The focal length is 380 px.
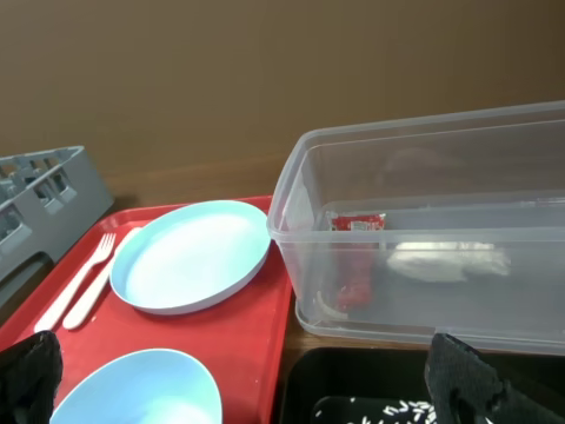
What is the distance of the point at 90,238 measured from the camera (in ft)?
1.603

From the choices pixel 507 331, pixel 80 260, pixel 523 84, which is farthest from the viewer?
pixel 523 84

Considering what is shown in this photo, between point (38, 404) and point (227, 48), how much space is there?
1.788 feet

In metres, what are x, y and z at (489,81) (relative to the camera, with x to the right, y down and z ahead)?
(0.270, -0.172, 0.529)

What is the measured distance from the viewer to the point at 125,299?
14.00 inches

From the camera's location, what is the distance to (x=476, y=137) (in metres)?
0.366

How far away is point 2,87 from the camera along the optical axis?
2.063 feet

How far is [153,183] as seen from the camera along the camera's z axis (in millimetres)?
634

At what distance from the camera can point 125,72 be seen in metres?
0.585

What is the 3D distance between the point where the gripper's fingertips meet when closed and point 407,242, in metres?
0.167

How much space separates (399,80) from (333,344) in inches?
15.45

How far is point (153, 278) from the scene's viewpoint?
402 mm

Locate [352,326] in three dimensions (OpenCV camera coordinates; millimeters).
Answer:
(53, 89, 303)

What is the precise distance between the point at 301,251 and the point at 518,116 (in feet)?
0.769

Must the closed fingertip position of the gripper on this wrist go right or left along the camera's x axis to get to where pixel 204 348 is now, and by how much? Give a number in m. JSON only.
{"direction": "left", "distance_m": 0.056}

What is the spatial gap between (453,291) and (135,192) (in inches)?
20.09

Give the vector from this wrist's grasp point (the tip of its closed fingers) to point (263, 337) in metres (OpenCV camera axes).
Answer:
(-0.007, 0.069, 0.221)

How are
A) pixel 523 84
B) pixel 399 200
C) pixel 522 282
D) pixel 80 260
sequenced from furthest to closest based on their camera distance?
1. pixel 523 84
2. pixel 80 260
3. pixel 399 200
4. pixel 522 282

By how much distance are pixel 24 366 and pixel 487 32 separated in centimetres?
58.2

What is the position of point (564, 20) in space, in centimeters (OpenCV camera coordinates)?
(33.0, -22.6, 48.3)

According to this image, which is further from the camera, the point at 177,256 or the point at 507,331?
the point at 177,256

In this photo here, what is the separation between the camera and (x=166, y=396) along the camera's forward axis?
263 mm

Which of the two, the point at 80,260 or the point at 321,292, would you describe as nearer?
the point at 321,292

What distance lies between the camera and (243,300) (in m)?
0.356

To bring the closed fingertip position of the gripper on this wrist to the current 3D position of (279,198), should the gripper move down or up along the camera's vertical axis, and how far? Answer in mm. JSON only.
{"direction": "up", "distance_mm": 45}

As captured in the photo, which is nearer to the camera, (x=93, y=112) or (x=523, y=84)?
(x=523, y=84)

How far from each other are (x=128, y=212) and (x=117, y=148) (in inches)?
7.86
